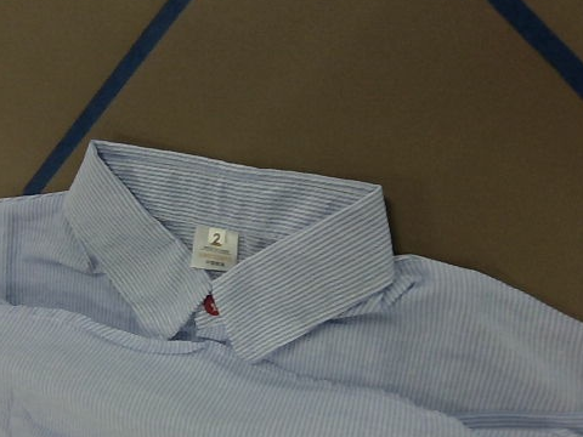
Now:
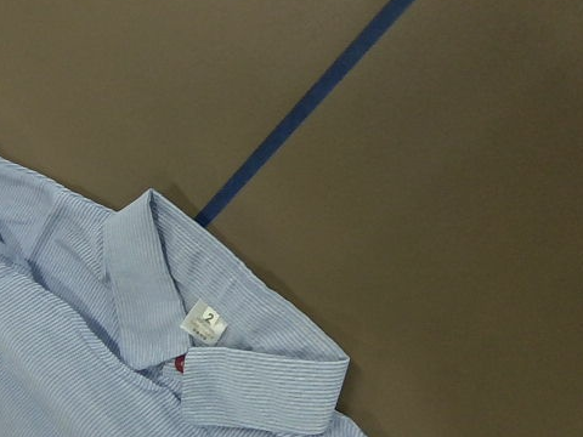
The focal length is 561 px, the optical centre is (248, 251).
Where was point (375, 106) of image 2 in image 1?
[211, 46]
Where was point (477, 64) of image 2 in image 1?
[307, 2]
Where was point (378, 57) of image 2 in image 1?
out of view
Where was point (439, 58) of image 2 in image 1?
out of view
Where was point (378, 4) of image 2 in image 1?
out of view
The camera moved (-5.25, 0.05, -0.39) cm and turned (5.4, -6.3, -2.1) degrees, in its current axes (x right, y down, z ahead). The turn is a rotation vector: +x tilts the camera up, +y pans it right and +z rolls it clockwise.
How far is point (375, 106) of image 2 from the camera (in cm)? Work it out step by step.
In image 1: (211, 46)
Lens distortion: small
Without the rotation = (211, 46) rotated by (-5.4, 6.3, 2.1) degrees = (279, 104)
Parallax in x = 279 - 375 = -96 px
Pixels from centre = 279 - 248 = 31 px
Depth = (focal length * move right - pixels from centre * move ahead) / parallax = (561 * (-5.25) - 31 * (-0.39)) / (-96) = (-2945.25 - (-12.09)) / (-96) = -2933.16 / (-96) = 30.6 cm
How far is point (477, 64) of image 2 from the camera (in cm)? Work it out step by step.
In image 1: (307, 2)
Lens distortion: small
Without the rotation = (307, 2) rotated by (-5.4, 6.3, 2.1) degrees = (375, 62)
Parallax in x = 375 - 477 = -102 px
Pixels from centre = 375 - 248 = 127 px
Depth = (focal length * move right - pixels from centre * move ahead) / parallax = (561 * (-5.25) - 127 * (-0.39)) / (-102) = (-2945.25 - (-49.53)) / (-102) = -2895.72 / (-102) = 28.4 cm
